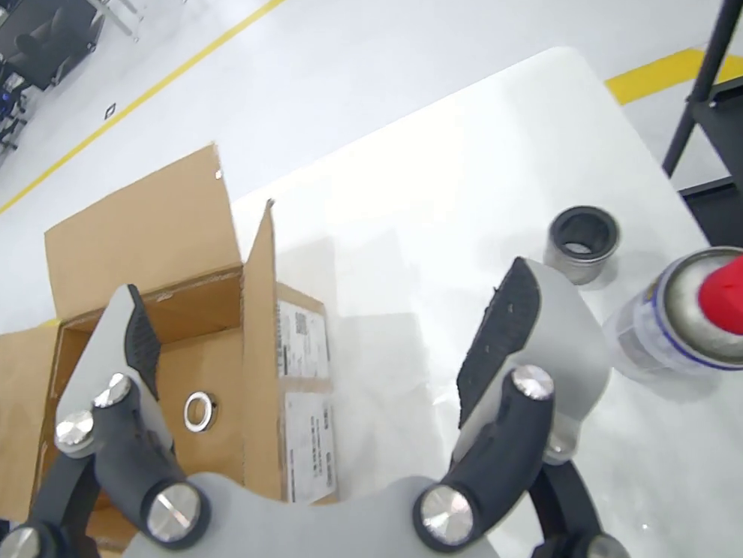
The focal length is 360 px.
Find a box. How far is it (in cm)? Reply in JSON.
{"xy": [209, 298], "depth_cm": 39.3}
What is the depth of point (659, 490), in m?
0.26
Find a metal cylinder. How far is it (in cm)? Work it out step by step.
Position in the image: (582, 234)
Endpoints: (552, 223), (607, 258)
Span in the image = √((607 − 552)² + (258 − 223)²) = 65 px
True span ≈ 4.9 cm
Distance from the camera = focal length × true span / span in the image = 360 × 4.9 / 65 = 27.1 cm
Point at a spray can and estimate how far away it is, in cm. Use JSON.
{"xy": [689, 315], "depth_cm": 16.7}
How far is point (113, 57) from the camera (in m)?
2.84
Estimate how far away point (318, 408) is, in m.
0.38
